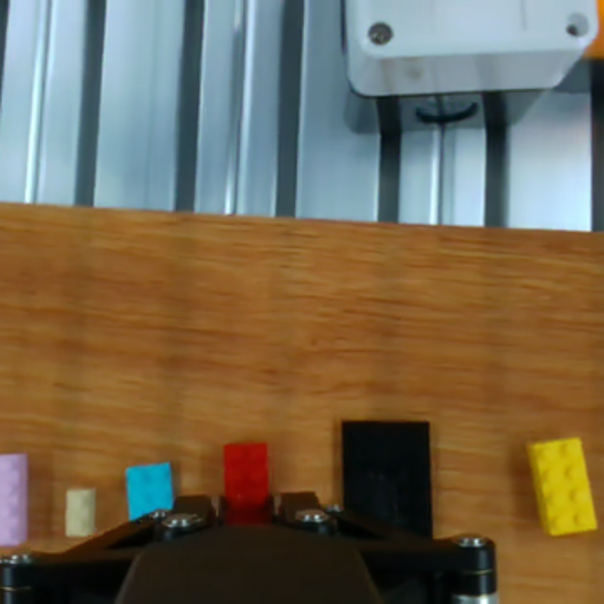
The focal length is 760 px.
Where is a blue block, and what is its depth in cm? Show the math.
Location: (150, 489)
Endpoints: (129, 493), (172, 488)
Size in pixels = √((172 − 129)² + (493 − 488)²) = 43 px
Actual size ≈ 1.6 cm
Distance = focal length × actual size / size in pixels = 760 × 1.6 / 43 = 28.3 cm
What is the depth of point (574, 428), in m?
0.28
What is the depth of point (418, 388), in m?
0.28
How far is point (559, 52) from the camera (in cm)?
23.2
